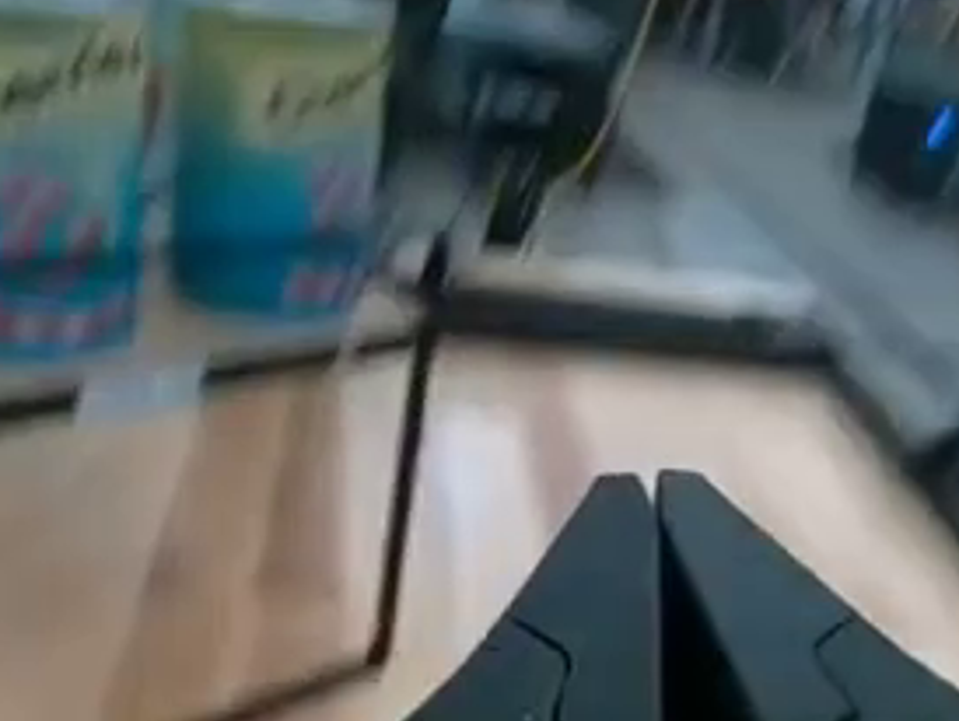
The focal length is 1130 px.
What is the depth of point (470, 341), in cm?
76.4
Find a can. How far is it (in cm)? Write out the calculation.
Pixel: (285, 33)
Edges: (175, 136), (381, 154)
Apparent span = √((381 − 175)² + (154 − 136)²) = 207 px
Actual span ≈ 6.3 cm
Depth = focal length × actual span / apparent span = 1130 × 6.3 / 207 = 34.4 cm
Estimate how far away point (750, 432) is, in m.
0.707
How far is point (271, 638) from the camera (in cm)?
45.1
